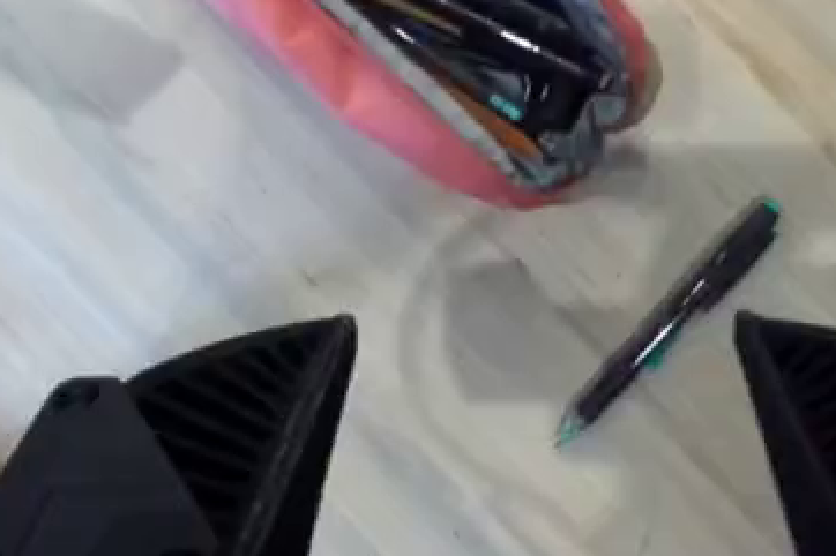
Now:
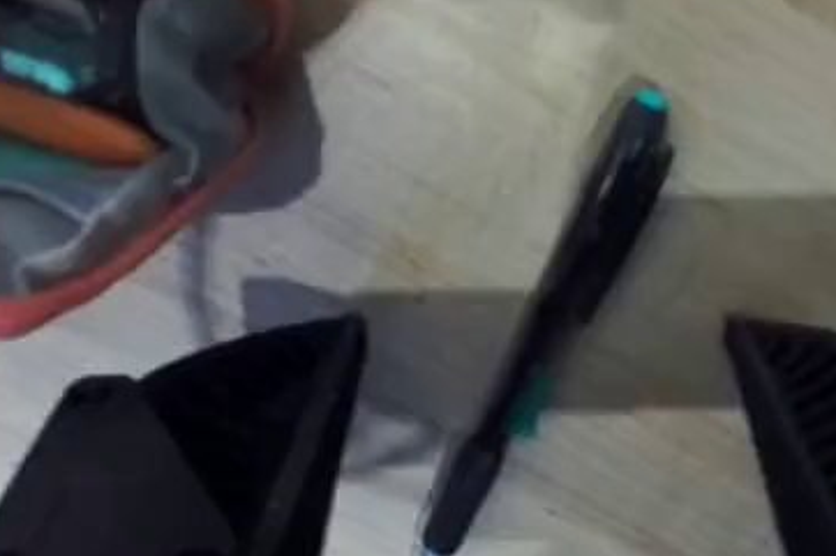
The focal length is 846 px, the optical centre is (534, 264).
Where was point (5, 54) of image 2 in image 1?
[494, 96]
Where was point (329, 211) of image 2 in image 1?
[589, 216]
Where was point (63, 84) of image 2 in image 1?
[516, 116]
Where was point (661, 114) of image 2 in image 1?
[775, 214]
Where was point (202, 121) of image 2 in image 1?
[585, 151]
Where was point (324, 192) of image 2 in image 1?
[590, 206]
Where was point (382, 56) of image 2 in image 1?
[645, 149]
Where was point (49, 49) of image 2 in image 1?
[515, 99]
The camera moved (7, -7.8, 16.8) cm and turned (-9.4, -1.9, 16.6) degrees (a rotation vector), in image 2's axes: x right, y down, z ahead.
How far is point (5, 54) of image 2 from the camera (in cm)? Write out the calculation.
In image 1: (494, 96)
Lens distortion: small
Corrected for the turn = (494, 96) rotated by (9.4, 1.9, -16.6) degrees = (452, -36)
Parallax in x = 452 - 5 = 447 px
Pixels from centre = 452 - 534 = -82 px
Depth = (focal length * move right - pixels from centre * move ahead) / parallax = (846 * 7 - (-82) * 16.8) / 447 = (5922 - (-1377.6)) / 447 = 7299.6 / 447 = 16.3 cm
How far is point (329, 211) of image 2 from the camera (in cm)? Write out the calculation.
In image 1: (589, 216)
Lens distortion: small
Corrected for the turn = (589, 216) rotated by (9.4, 1.9, -16.6) degrees = (582, 57)
Parallax in x = 582 - 329 = 253 px
Pixels from centre = 582 - 534 = 48 px
Depth = (focal length * move right - pixels from centre * move ahead) / parallax = (846 * 7 - 48 * 16.8) / 253 = (5922 - 806.4) / 253 = 5115.6 / 253 = 20.2 cm
